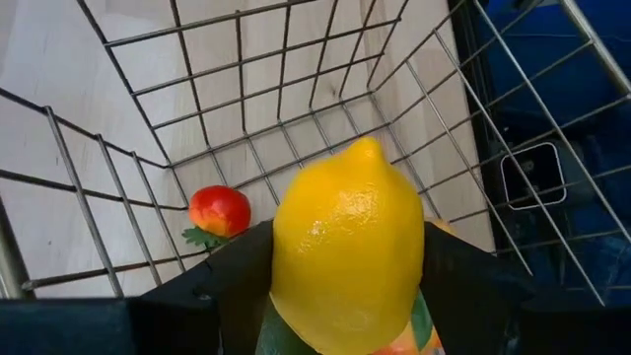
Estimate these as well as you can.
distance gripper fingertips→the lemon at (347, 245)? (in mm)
24 mm.
